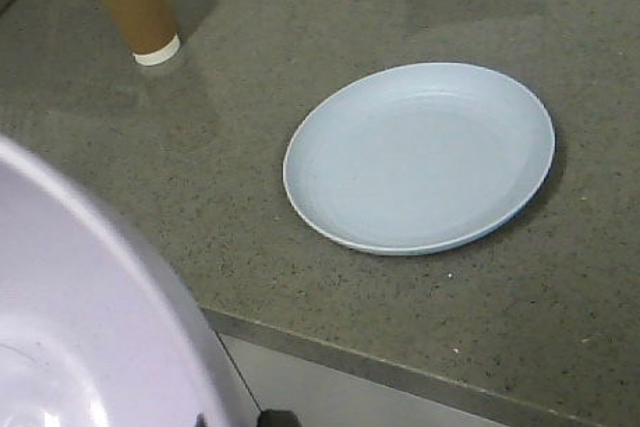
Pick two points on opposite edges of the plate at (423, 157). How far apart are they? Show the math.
Actual span ≈ 21.9 cm
Opposite edges: (284, 186), (552, 132)
Apparent span = sqrt((552 - 284)^2 + (186 - 132)^2) = 273 px
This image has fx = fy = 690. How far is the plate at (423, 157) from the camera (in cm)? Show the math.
Depth = focal length * actual span / apparent span = 690 * 21.9 / 273 = 55.4 cm
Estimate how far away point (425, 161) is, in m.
0.601
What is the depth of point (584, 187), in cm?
54.6
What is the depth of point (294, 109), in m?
0.703
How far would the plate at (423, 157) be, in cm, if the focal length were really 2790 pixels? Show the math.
Depth = focal length * actual span / apparent span = 2790 * 21.9 / 273 = 223.8 cm
